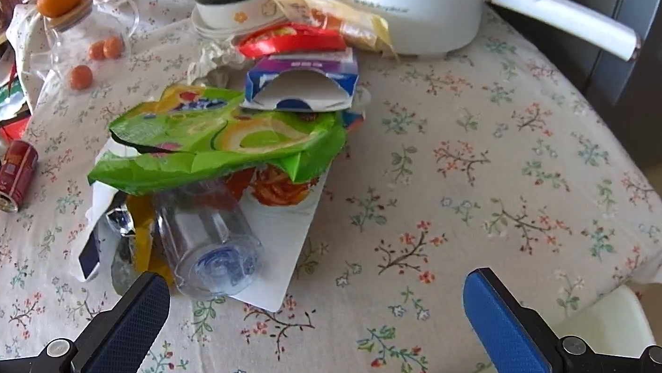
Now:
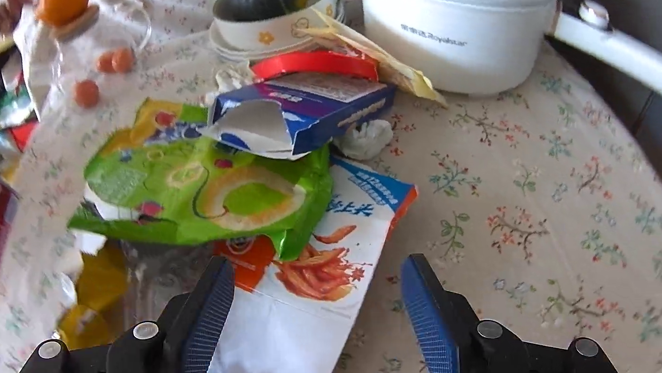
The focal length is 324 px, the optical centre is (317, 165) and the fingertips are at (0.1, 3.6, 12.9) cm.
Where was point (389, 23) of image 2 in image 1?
out of view
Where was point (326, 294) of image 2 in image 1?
[290, 200]
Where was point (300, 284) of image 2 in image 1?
[270, 197]
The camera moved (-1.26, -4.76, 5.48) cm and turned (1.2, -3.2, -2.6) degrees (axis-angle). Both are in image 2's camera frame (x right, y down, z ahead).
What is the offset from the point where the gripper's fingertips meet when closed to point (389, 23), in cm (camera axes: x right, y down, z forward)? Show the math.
Match in image 1: out of view, so can't triangulate
Depth ≈ 30.3 cm
Right of the camera ≈ 7.3 cm
Down from the camera ≈ -14.5 cm
From the fingertips = (right, down, depth) - fingertips = (7.3, -14.5, 30.3) - (0.1, 3.6, 12.9) = (7.2, -18.1, 17.4) cm
Between the fingers? no
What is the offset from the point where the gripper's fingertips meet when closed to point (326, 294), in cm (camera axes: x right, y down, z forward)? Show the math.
Match in image 1: (290, 200)
Lens distortion: too large to triangulate
Depth ≈ 18.9 cm
Right of the camera ≈ 0.6 cm
Down from the camera ≈ 8.0 cm
From the fingertips = (right, down, depth) - fingertips = (0.6, 8.0, 18.9) - (0.1, 3.6, 12.9) = (0.5, 4.4, 6.0) cm
Between the fingers? no
